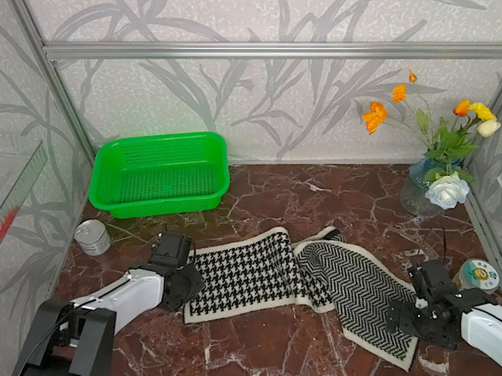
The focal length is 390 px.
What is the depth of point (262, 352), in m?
0.865
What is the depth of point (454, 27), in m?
0.948
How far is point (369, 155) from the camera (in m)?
1.268
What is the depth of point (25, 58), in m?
0.924
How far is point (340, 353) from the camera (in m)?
0.862
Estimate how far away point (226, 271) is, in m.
0.986
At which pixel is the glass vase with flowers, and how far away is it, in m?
(437, 178), 0.838 m
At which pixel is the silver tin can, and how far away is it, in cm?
(93, 237), 98.7 cm
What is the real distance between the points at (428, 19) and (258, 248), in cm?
69.9
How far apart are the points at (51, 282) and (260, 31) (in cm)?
84.2
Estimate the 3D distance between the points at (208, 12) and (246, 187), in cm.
49.2
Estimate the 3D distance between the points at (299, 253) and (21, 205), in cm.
60.2
